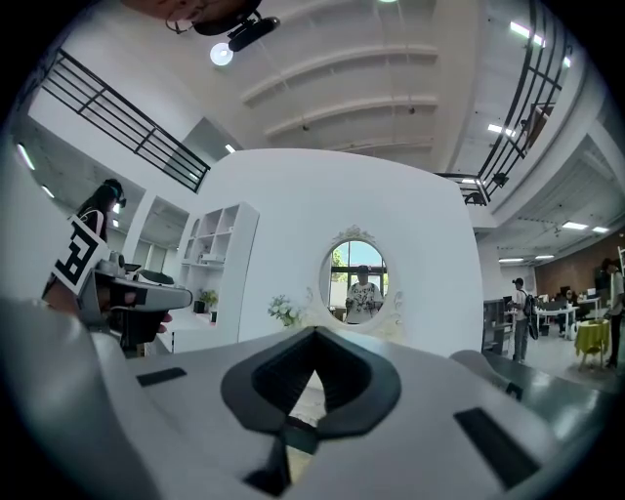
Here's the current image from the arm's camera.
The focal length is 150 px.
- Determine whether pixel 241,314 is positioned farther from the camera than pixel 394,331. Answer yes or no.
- Yes.
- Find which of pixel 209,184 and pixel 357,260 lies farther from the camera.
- Pixel 209,184.
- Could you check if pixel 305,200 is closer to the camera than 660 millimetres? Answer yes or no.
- No.
